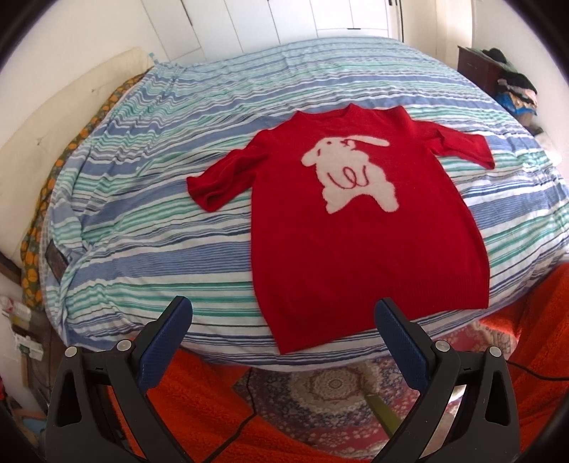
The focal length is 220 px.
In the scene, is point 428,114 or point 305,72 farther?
point 305,72

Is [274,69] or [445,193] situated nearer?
[445,193]

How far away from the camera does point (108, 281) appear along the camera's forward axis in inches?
13.72

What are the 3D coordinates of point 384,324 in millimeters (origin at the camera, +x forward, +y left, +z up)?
(96, -52, -45)

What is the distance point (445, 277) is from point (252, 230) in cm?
28.6

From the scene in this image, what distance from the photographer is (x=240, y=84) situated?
756 millimetres

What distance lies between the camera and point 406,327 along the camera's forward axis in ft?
0.256

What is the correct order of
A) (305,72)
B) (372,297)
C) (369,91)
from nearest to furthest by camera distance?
1. (372,297)
2. (369,91)
3. (305,72)

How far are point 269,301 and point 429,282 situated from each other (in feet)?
0.687

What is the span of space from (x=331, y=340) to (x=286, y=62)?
1.118 metres

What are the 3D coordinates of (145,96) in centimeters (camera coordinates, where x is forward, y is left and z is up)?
(74.0, 64.7, 65.9)

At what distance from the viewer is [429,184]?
0.300 metres

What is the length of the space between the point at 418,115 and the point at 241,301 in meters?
0.567

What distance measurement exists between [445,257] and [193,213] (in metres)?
0.427

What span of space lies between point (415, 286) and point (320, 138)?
338mm

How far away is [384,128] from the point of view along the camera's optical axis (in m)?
0.402

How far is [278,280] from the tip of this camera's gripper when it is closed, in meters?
0.156

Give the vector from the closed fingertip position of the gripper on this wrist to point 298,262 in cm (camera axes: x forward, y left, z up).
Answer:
(15.9, -2.3, -0.1)

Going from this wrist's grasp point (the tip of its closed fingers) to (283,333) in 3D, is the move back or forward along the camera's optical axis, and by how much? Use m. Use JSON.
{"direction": "forward", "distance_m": 0.125}

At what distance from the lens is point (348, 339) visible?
24.1 centimetres

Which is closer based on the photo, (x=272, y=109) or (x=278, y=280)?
(x=278, y=280)

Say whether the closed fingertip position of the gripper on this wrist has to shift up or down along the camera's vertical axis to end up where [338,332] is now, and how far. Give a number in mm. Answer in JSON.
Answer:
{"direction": "down", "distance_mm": 83}

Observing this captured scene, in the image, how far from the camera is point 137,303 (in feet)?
1.004

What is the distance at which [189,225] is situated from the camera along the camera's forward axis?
1.243 feet

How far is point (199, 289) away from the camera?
0.994ft

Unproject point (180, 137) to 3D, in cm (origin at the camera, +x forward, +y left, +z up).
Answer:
(58.7, 31.5, 30.6)

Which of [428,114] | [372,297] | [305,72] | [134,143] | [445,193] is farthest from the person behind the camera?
[305,72]
